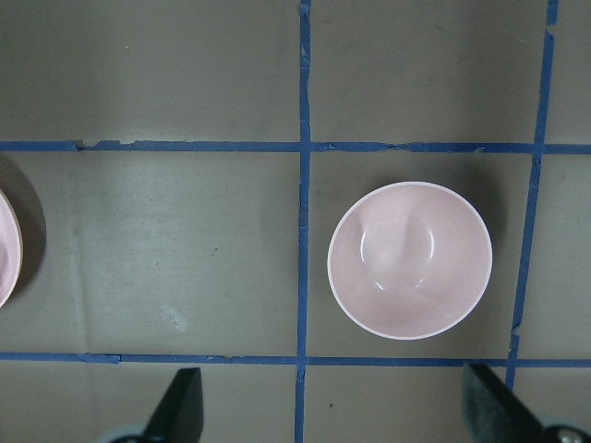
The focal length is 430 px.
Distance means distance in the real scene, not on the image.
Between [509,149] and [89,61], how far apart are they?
43.1cm

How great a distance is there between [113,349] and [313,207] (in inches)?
11.02

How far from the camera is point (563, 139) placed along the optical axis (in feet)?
1.413

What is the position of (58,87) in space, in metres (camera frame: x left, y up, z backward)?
(0.243, 0.132, -0.427)

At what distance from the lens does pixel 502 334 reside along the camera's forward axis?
47.5 cm

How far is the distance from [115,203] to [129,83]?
0.124 meters

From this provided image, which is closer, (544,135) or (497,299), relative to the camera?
(544,135)

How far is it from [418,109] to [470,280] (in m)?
0.176

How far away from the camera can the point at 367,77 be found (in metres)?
0.421

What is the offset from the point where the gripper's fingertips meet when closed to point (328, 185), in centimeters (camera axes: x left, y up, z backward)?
(-1.8, 9.5, -28.5)

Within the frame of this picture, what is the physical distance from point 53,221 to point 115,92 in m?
0.155

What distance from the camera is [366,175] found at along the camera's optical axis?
0.443 metres

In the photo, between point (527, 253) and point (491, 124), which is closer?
point (491, 124)

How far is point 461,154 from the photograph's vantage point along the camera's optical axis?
0.436 meters

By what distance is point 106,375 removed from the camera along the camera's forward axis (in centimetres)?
49.1

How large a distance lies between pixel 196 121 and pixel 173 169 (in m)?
0.055

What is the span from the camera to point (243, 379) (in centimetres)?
49.0

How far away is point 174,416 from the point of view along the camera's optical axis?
0.116 metres

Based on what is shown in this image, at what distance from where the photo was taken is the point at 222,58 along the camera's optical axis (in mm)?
419

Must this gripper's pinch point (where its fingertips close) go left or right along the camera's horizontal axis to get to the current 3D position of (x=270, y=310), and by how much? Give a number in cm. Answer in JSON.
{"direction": "left", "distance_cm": 4.5}

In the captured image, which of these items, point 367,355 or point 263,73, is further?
point 367,355

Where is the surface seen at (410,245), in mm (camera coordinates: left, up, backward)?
(-116, -29, -451)

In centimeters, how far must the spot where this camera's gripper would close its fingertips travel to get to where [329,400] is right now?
36.7

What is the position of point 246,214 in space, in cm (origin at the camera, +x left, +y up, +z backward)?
(5.8, 0.4, -45.1)

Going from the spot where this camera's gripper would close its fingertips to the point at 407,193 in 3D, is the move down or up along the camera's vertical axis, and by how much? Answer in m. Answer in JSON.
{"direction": "up", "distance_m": 0.085}
